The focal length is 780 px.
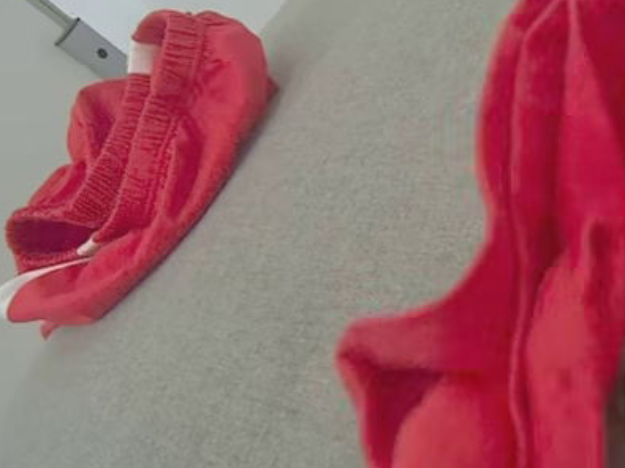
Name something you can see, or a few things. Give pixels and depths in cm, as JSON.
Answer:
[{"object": "elastic waistband", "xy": [141, 152], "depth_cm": 41.6}]

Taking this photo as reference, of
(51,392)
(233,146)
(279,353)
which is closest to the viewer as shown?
(279,353)

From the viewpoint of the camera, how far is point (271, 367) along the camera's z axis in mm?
264

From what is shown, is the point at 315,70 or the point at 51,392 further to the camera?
the point at 51,392

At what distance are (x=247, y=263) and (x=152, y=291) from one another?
86mm

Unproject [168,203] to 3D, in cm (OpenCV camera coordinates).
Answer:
(-6.1, -1.3, 39.9)

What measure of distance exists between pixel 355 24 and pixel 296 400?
221 mm

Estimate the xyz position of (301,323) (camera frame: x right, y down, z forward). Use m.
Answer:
(-0.003, 0.028, 0.262)

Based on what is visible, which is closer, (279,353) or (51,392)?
(279,353)

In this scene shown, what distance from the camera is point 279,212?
12.92 inches

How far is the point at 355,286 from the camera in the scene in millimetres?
247

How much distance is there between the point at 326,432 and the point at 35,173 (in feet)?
3.138

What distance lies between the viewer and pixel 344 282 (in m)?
0.254

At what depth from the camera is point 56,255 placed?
0.476 meters

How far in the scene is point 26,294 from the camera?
45.6 centimetres

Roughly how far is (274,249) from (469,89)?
9.7 cm

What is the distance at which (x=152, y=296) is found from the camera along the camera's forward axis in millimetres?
389

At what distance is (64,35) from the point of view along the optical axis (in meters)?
1.134
